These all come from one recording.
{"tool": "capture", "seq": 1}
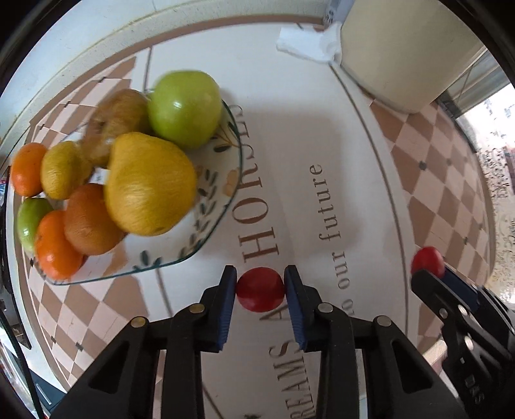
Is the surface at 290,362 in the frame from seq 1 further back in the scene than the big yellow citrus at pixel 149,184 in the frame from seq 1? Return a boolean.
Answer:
True
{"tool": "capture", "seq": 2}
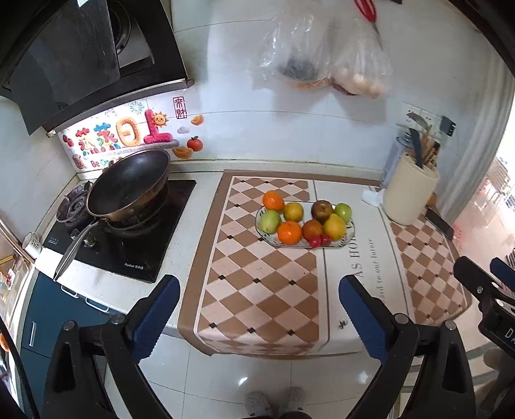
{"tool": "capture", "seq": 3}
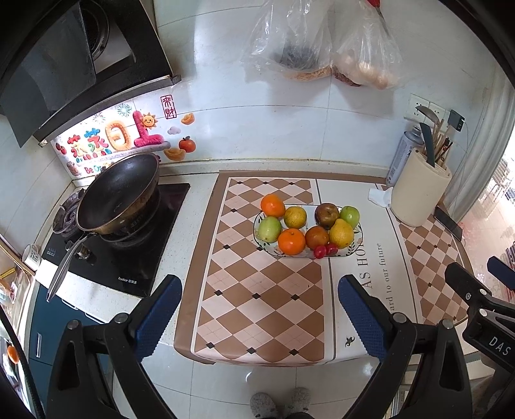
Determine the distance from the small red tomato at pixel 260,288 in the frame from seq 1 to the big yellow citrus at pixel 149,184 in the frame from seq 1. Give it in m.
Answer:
0.085
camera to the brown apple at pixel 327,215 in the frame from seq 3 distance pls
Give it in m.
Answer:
0.453
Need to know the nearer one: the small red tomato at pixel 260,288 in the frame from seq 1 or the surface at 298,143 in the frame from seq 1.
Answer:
small red tomato at pixel 260,288 in the frame from seq 1
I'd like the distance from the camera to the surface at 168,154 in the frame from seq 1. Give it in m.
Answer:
0.098
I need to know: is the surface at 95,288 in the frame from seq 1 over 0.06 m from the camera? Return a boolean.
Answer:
True
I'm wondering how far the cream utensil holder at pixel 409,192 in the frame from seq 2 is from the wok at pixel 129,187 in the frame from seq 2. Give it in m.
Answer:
0.913
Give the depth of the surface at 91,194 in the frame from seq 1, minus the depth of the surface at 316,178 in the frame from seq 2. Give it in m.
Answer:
-0.611
